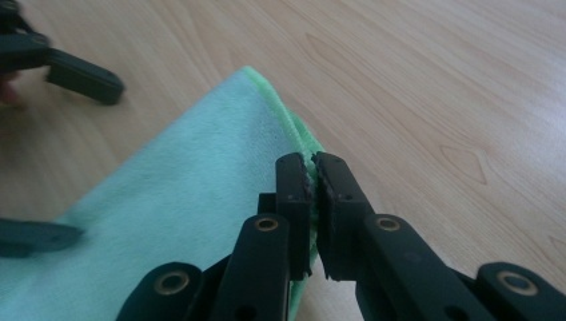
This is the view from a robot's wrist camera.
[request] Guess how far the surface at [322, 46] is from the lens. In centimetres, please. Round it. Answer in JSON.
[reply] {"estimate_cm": 22}
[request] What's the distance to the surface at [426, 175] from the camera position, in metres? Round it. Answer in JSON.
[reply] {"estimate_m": 0.17}
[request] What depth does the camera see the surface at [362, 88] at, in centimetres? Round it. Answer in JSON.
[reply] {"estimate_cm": 20}
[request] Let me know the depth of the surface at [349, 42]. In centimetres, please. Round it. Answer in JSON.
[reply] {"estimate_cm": 22}
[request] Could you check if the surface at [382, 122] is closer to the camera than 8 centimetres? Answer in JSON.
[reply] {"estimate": false}
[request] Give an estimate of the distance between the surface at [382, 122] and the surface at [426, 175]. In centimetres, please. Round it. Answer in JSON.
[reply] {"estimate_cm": 4}
